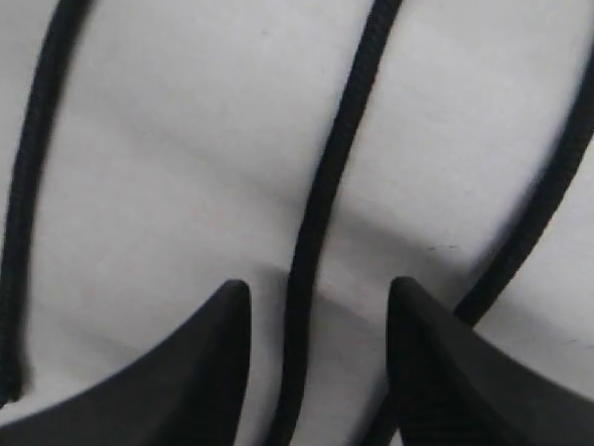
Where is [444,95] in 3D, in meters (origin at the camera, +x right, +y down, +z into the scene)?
(0.040, -0.035, 0.133)

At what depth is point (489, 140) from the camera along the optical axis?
0.440 feet

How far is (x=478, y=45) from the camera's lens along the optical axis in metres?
0.130

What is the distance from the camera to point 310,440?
156mm

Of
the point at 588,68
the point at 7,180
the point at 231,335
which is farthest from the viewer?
the point at 7,180

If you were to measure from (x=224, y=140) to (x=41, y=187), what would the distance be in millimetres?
57

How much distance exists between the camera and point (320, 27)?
0.438 ft

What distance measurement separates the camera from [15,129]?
147 mm

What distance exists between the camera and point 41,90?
0.143 meters

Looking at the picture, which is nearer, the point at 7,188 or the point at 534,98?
the point at 534,98

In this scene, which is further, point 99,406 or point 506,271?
point 506,271

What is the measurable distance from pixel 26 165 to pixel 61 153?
1.1cm

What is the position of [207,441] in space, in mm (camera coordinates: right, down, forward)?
(-14, 34, 79)

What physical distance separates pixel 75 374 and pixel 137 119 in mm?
82

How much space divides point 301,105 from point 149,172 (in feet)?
0.160

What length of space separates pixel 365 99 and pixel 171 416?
3.87 inches

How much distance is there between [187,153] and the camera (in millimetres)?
143

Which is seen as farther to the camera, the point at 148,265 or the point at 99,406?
the point at 148,265

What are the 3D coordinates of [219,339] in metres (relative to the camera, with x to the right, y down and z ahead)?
(-0.013, 0.020, 0.088)

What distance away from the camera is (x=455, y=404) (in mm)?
73

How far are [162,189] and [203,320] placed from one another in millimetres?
63

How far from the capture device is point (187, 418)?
0.065 m

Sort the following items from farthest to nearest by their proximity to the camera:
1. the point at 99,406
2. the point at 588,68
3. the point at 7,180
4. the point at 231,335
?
the point at 7,180, the point at 588,68, the point at 231,335, the point at 99,406
